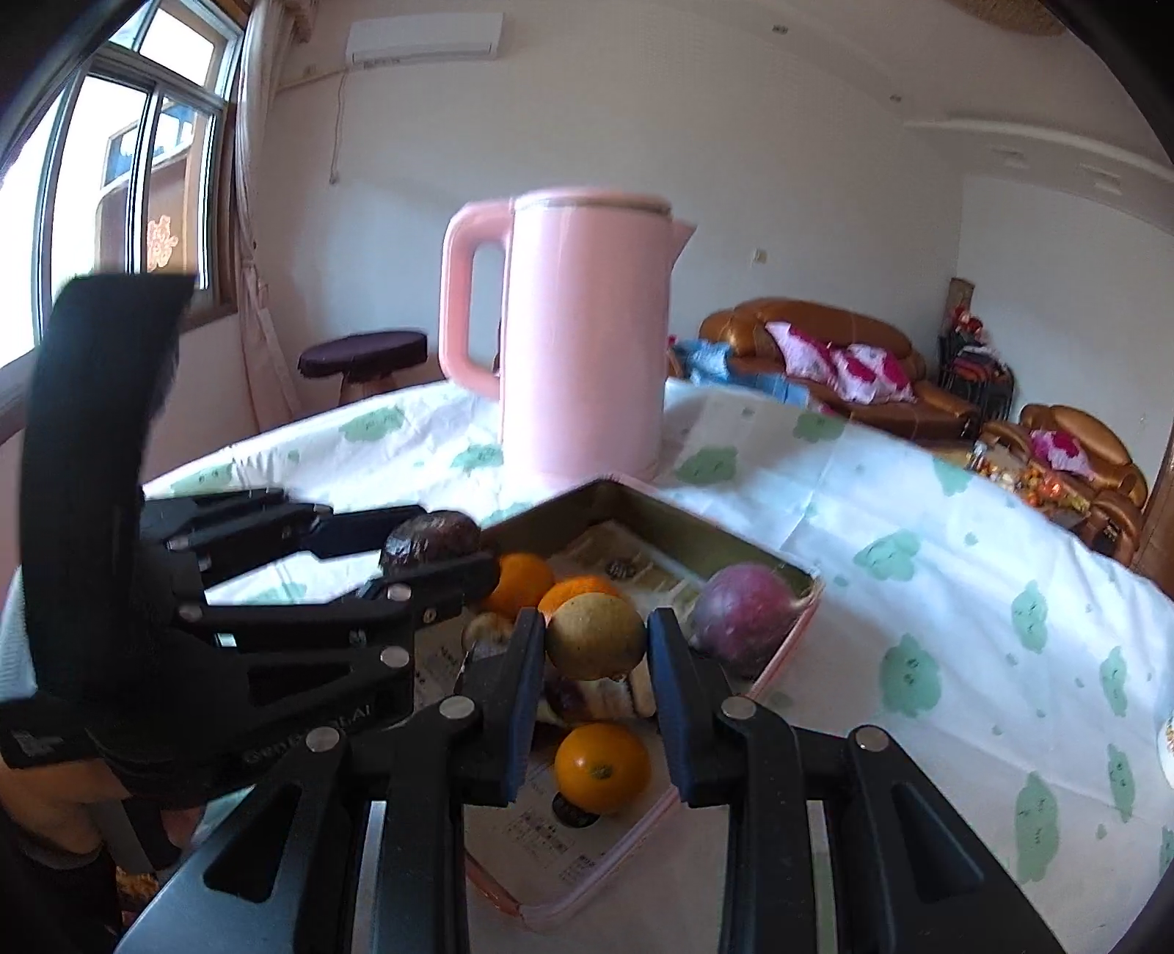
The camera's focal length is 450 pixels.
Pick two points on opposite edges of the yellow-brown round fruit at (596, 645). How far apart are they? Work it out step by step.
Actual size ≈ 2.4 cm
Edges: (596, 593), (596, 680)
Apparent size = 680 − 593 = 87 px
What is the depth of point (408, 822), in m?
0.047
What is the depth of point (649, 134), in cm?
189.1
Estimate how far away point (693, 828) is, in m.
0.137
